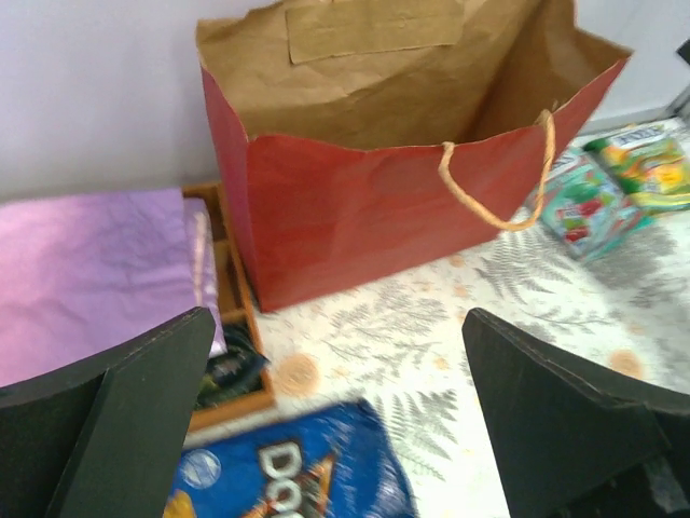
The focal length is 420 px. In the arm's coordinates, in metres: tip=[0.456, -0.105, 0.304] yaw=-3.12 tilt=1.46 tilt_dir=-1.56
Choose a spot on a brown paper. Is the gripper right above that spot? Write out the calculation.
Brown paper: pixel (519, 58)
Where the gripper would land: (312, 450)
Gap right in the image ~ 0.182 m
Gap up in the image ~ 0.324 m
Image right, in the arm's axes = (cos(yaw), sin(yaw)) = (cos(-3.12), sin(-3.12)) = (-1.000, -0.022)
Image up, in the arm's axes = (-sin(yaw), cos(yaw)) = (0.022, -1.000)
Move = gap right * image right + gap up * image up = 0.182 * (-1.000, -0.022) + 0.324 * (0.022, -1.000) = (-0.175, -0.328) m
New position = tip + move = (0.456, -0.105) + (-0.175, -0.328) = (0.281, -0.433) m
Distance to move = sqrt((-0.175)**2 + (-0.328)**2) = 0.372 m
Lined up (within 0.02 m)? 0.372 >= 0.02, so no
